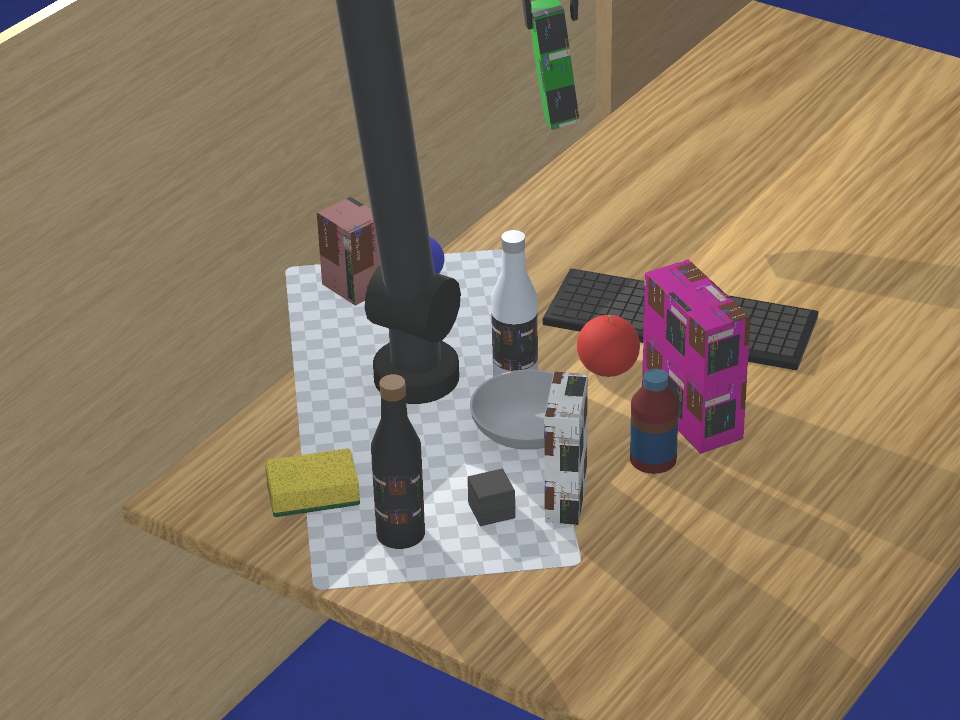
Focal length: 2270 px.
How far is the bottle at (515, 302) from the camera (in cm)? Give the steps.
Real size ≈ 5.8 cm
Opposite edges: (491, 303), (536, 302)
Size in pixels = √((536 − 491)² + (303 − 302)²) = 45 px
Depth = focal length × real size / size in pixels = 2270 × 5.8 / 45 = 292.6 cm
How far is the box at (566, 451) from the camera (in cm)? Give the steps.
Real size ≈ 18.7 cm
Opposite edges: (566, 372), (566, 523)
Size in pixels = 523 − 372 = 151 px
Depth = focal length × real size / size in pixels = 2270 × 18.7 / 151 = 281.1 cm
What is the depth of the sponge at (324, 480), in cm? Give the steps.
Real size ≈ 11.0 cm
Opposite edges: (268, 488), (356, 476)
Size in pixels = √((356 − 268)² + (488 − 476)²) = 89 px
Depth = focal length × real size / size in pixels = 2270 × 11.0 / 89 = 280.6 cm
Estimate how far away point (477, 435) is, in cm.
293.8
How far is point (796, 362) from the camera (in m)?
3.029
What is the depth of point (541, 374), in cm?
297.7
